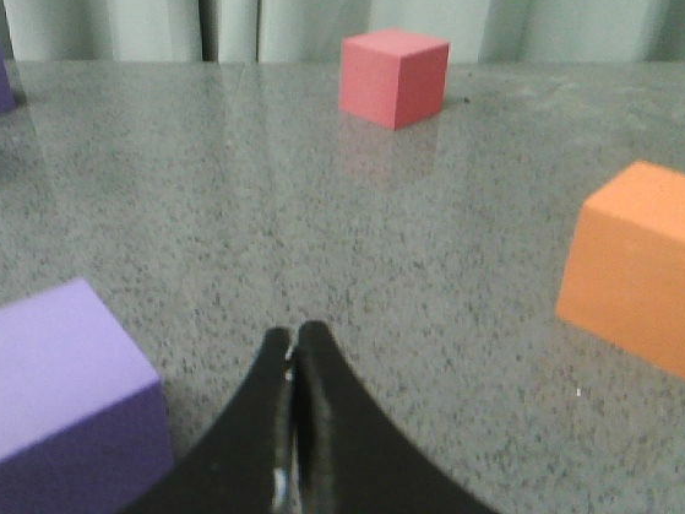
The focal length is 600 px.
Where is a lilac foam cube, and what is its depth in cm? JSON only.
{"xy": [36, 406], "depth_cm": 16.3}
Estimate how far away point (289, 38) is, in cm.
62.2
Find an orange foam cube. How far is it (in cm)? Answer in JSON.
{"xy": [626, 280], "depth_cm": 25.2}
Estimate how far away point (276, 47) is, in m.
0.626
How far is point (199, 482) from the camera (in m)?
0.067
